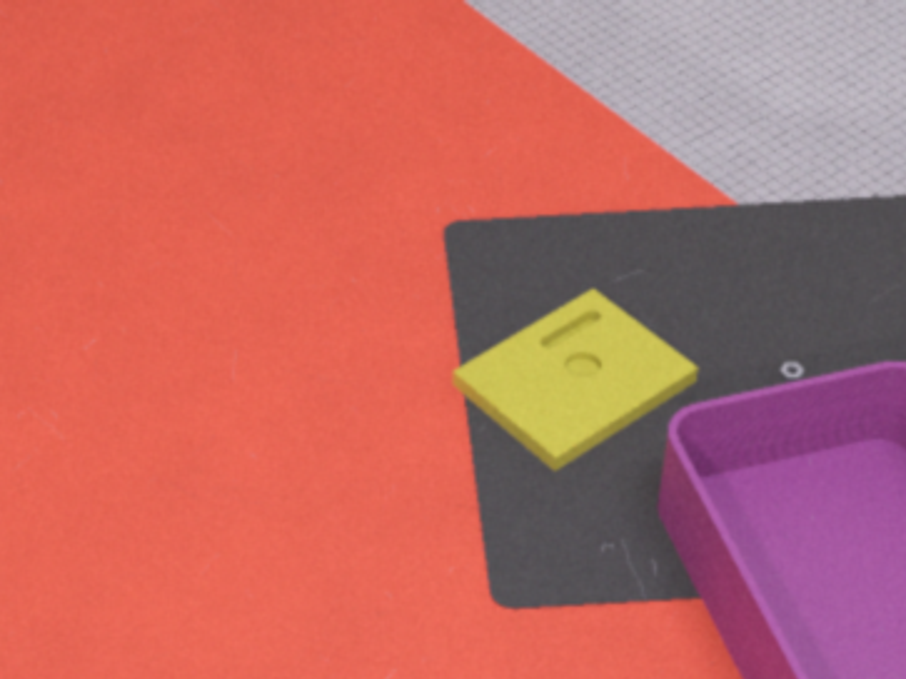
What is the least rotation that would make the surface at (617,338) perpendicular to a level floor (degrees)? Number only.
90
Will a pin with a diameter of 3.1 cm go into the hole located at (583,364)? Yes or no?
No.
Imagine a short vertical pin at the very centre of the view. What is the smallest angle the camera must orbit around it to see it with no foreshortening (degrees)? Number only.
44
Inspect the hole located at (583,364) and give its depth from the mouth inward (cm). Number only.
0.5
